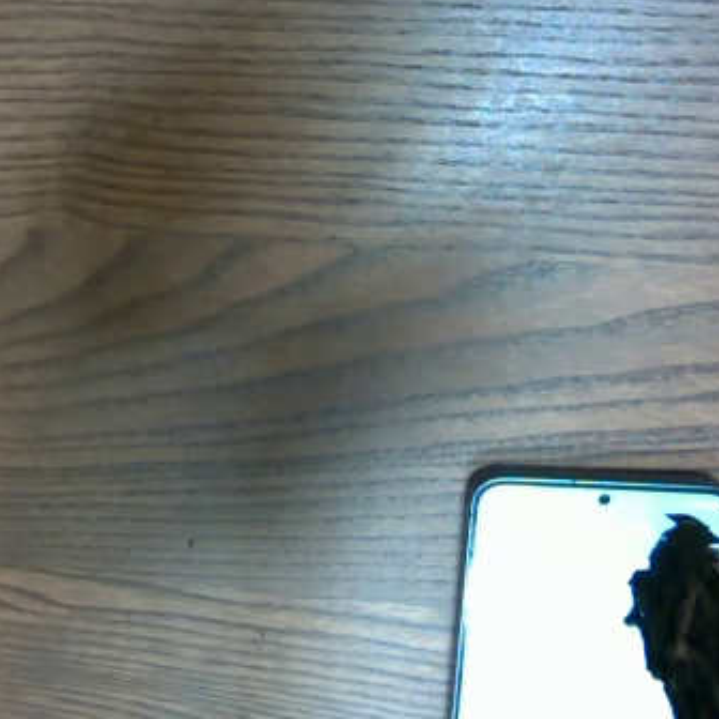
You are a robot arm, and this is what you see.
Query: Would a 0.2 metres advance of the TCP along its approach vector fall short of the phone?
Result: Nope.
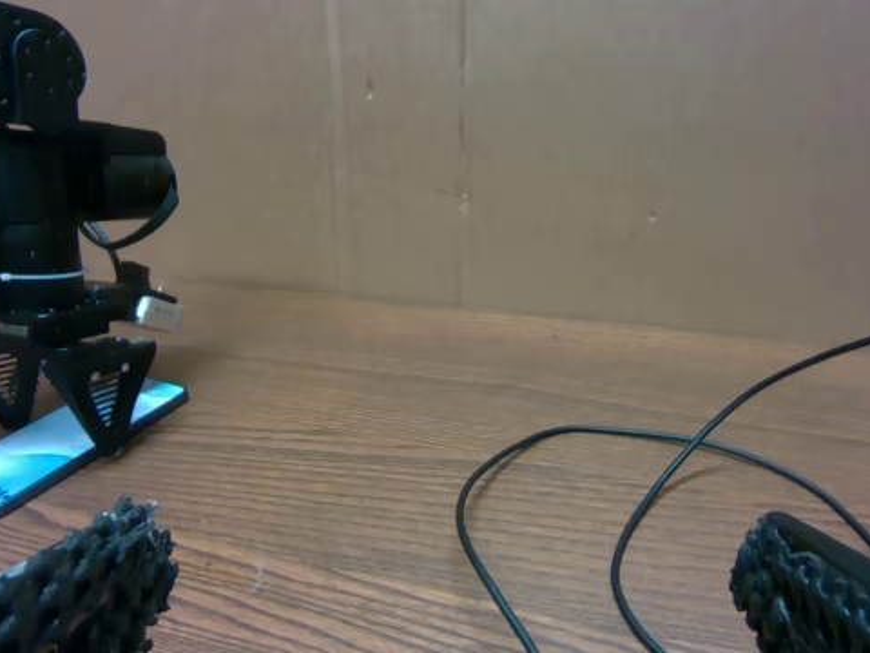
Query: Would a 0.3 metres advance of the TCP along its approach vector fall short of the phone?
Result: Nope.
